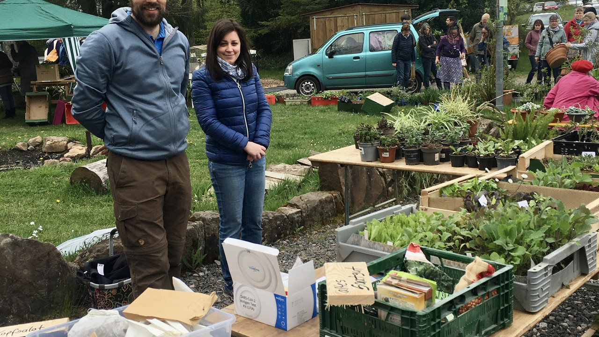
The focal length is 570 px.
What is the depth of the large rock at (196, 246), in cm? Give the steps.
Endpoints: (193, 221), (193, 271)
Physical size ≈ 35.7 cm
Apparent size = 271 - 221 = 50 px
Depth = focal length * physical size / apparent size = 570 * 35.7 / 50 = 407.0 cm
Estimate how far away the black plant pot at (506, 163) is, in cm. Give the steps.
Endpoints: (496, 160), (516, 160)
Physical size ≈ 14.6 cm
Apparent size = 516 - 496 = 20 px
Depth = focal length * physical size / apparent size = 570 * 14.6 / 20 = 416.1 cm
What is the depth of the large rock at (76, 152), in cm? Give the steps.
Endpoints: (63, 156), (86, 150)
Physical size ≈ 30.8 cm
Apparent size = sqrt((86 - 63)^2 + (156 - 150)^2) = 24 px
Depth = focal length * physical size / apparent size = 570 * 30.8 / 24 = 731.5 cm
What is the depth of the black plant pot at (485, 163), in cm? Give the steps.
Endpoints: (478, 163), (496, 163)
Physical size ≈ 13.4 cm
Apparent size = 496 - 478 = 18 px
Depth = focal length * physical size / apparent size = 570 * 13.4 / 18 = 424.3 cm
